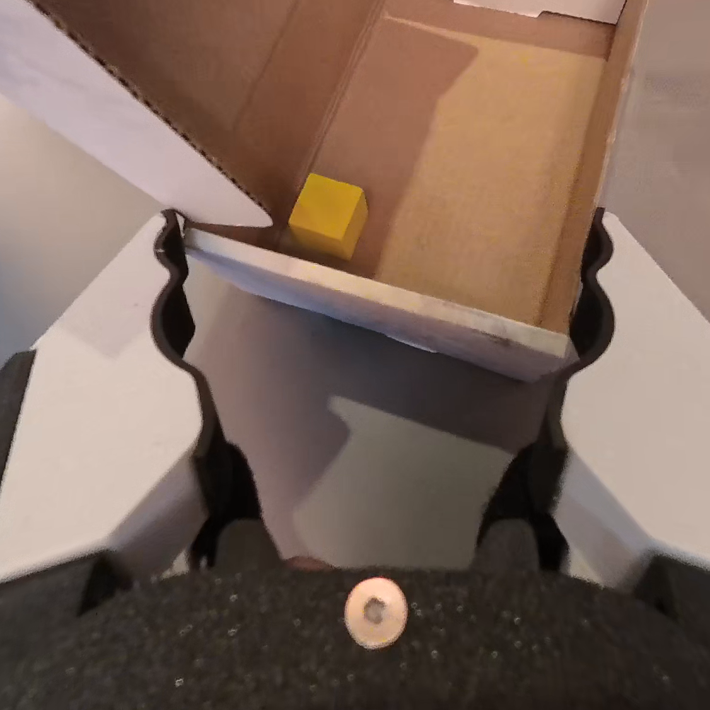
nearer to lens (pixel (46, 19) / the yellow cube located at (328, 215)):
pixel (46, 19)
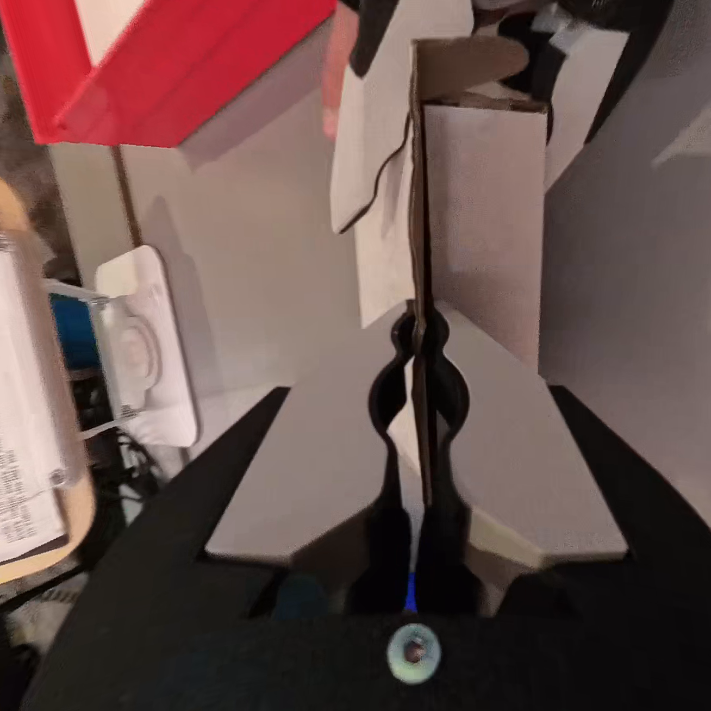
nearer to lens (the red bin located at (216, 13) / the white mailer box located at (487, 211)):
white mailer box
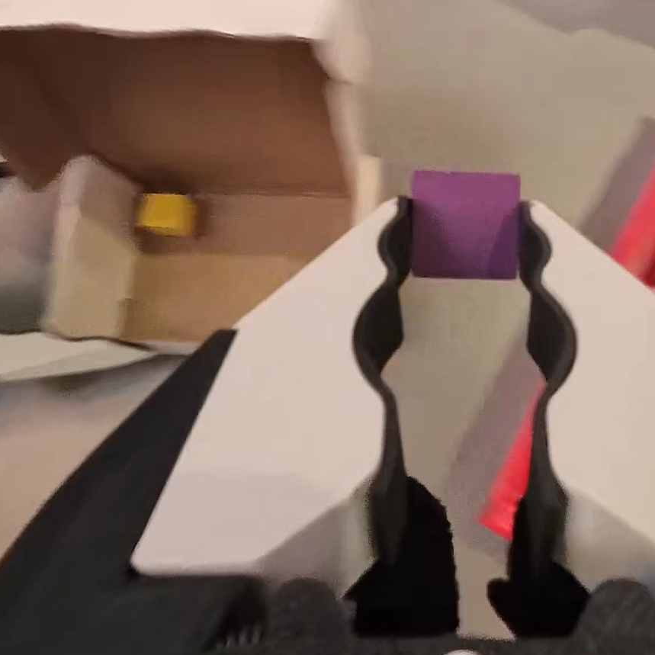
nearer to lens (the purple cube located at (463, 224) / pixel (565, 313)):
pixel (565, 313)
